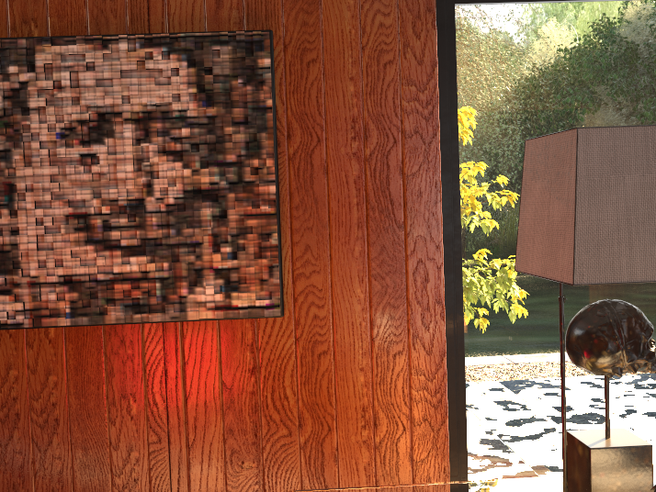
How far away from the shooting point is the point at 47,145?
240 centimetres

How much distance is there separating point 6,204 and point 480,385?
5.23ft

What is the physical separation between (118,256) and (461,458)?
1287mm

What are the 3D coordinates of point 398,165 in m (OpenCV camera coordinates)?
(0.22, -0.25, 2.55)

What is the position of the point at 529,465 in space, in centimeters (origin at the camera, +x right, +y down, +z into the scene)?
(66, 73, 272)

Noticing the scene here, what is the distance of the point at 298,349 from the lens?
8.37 ft

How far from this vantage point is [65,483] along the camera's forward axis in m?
2.50

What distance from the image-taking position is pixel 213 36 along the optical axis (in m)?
2.42

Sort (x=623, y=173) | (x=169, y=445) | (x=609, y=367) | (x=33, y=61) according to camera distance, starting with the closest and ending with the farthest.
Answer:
(x=623, y=173) < (x=609, y=367) < (x=33, y=61) < (x=169, y=445)

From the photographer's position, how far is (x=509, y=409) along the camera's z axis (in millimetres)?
2710

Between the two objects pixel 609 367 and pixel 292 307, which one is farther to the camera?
pixel 292 307

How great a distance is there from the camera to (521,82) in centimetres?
266

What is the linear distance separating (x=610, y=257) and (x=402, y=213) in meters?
1.15

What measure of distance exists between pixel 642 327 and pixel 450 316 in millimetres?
1115

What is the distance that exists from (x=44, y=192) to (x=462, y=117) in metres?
1.33

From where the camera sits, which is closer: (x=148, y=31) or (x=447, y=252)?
(x=148, y=31)

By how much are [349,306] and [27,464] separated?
1.12 m

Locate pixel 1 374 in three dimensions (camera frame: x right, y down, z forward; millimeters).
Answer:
(-1008, 396, 2468)

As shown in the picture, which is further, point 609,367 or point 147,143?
point 147,143

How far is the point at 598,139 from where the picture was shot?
57.0 inches

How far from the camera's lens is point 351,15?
2515 mm

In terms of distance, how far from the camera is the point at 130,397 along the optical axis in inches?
98.8

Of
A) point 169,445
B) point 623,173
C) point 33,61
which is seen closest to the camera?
point 623,173
